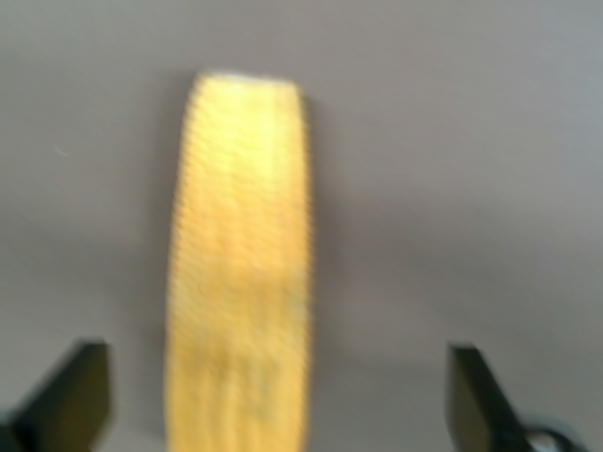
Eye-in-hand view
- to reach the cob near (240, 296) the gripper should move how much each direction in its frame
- The TCP reaches the cob near (240, 296) after a tool-frame translation of 1.6 cm to the left, 0.9 cm up and 2.4 cm forward.
